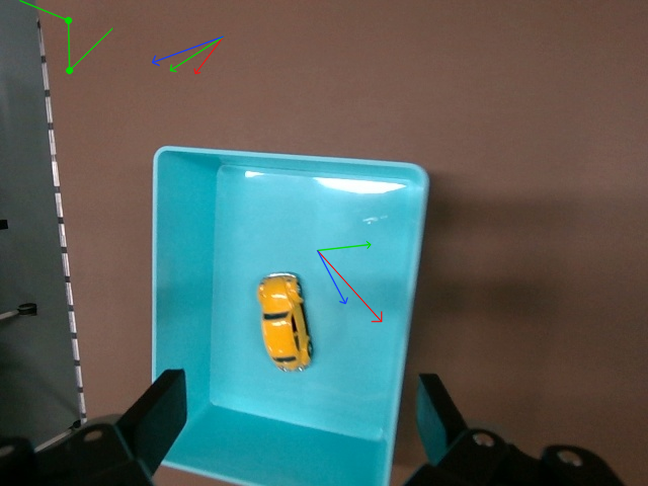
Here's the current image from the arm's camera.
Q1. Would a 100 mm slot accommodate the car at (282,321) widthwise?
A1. yep

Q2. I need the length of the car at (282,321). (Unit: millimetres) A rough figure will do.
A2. 109

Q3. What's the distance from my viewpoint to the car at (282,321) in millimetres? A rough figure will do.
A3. 421

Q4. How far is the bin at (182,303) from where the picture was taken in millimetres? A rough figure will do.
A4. 420

